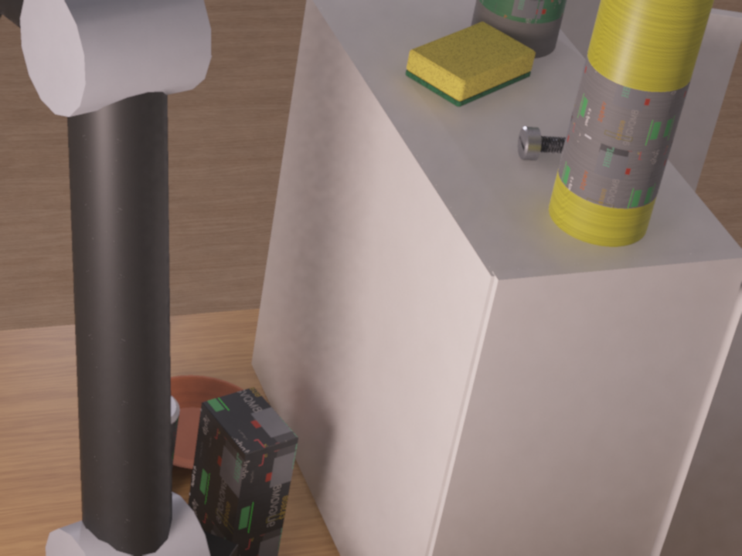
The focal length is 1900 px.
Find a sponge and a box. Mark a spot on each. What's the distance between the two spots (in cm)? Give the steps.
Sponge: at (470, 63), depth ~ 179.0 cm
Box: at (243, 472), depth ~ 183.5 cm
Difference in the image plane ~ 44.7 cm
Depth difference = 183.5 - 179.0 = 4.5 cm
Straight-line distance = sqrt(difference in the image plane**2 + depth difference**2) = sqrt(44.7**2 + 4.5**2) = 44.9 cm
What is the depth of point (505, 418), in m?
1.66
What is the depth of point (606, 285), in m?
1.61
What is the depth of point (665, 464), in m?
1.78
